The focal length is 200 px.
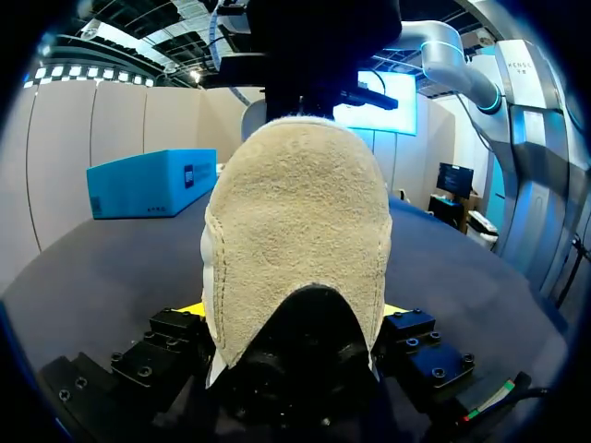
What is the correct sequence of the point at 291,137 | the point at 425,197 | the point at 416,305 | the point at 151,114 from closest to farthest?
the point at 291,137
the point at 416,305
the point at 151,114
the point at 425,197

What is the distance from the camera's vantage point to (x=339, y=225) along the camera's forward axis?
0.068m

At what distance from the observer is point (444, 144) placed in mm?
1939

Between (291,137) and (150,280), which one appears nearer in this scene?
(291,137)

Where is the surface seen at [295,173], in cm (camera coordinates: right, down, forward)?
(0.1, -1.9, 6.7)

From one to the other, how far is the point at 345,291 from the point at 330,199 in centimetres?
3.4

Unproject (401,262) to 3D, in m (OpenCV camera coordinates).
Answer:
(0.143, 0.048, 0.229)

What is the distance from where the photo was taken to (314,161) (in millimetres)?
66

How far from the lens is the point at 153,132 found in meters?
1.766

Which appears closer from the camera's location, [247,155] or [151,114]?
[247,155]

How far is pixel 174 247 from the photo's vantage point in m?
0.238

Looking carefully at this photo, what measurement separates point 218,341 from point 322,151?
83 mm

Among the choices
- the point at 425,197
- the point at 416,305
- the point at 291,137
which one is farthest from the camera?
the point at 425,197

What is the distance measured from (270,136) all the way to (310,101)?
0.060 metres

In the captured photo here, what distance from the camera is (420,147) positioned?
191.4 cm

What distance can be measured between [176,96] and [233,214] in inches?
112.92

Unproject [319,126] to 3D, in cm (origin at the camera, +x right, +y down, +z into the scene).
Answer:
(0.9, -3.7, 6.6)

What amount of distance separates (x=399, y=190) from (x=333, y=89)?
1.920m

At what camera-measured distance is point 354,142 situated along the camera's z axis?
6.9 cm

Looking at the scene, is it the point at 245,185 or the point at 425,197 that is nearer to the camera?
the point at 245,185

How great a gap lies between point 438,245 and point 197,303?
368 mm

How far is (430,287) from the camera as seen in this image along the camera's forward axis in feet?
0.576

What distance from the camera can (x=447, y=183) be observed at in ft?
6.305
